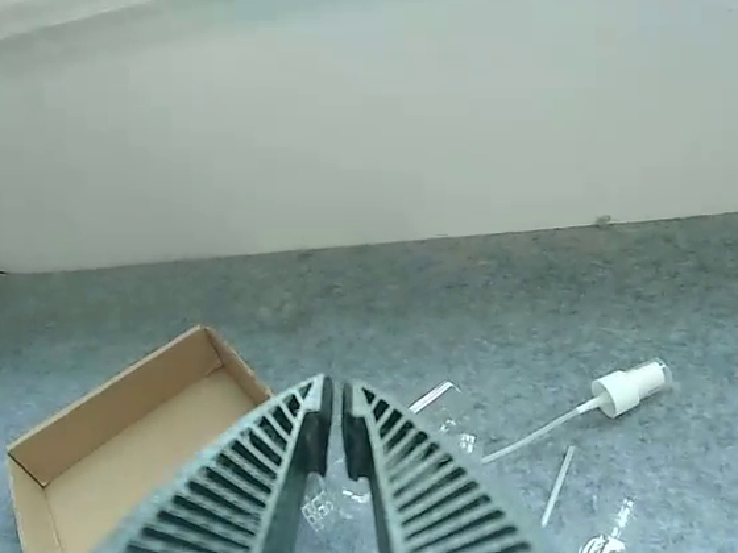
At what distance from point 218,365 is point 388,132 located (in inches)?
8.96

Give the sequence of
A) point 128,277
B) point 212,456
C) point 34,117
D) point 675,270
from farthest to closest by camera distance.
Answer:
1. point 128,277
2. point 34,117
3. point 675,270
4. point 212,456

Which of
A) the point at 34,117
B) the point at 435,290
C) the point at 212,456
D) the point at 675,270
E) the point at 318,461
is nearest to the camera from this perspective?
the point at 212,456

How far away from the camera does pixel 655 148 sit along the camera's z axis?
433 millimetres

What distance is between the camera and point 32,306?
63.4cm

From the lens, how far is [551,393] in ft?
1.206

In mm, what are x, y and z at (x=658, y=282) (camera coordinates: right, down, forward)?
(202, 4, 413)

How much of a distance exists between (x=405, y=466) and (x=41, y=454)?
396mm

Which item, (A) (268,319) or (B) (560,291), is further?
(A) (268,319)

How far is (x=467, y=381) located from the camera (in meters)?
0.392

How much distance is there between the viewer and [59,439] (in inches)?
16.29

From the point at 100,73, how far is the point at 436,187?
29.6 centimetres

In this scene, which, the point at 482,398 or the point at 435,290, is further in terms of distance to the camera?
the point at 435,290

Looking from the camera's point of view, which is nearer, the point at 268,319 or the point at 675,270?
the point at 675,270

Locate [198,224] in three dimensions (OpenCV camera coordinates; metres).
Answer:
(-0.168, -0.051, 0.589)

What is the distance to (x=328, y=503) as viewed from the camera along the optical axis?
13.76 inches

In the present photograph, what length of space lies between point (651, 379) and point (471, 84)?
0.238 metres

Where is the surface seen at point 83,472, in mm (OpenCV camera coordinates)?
(-199, 136, 418)

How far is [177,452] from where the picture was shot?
0.410 m

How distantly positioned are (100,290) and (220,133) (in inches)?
9.01

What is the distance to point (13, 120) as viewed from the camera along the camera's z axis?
1.828 ft

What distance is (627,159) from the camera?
44.3 cm

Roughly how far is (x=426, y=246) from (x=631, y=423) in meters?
0.238
